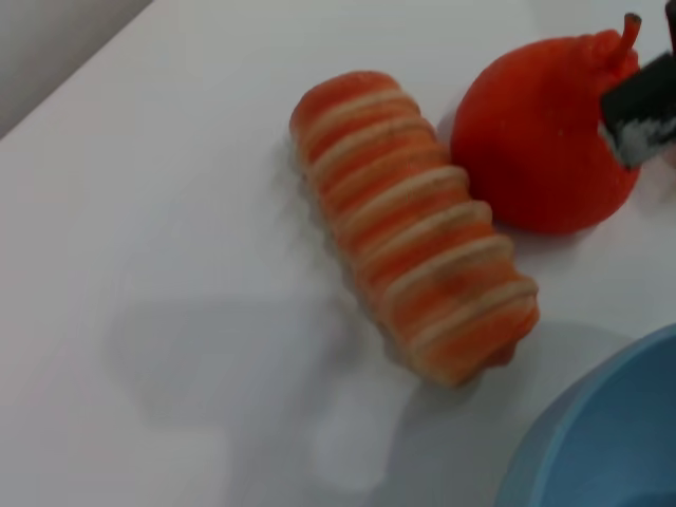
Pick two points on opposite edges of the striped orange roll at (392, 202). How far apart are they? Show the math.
True size ≈ 13.8 cm
Endpoints: (319, 85), (494, 365)
Size in pixels = √((494 - 319)² + (365 - 85)²) = 330 px
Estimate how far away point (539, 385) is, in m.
0.260
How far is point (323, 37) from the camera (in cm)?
33.7
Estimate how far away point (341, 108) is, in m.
0.270
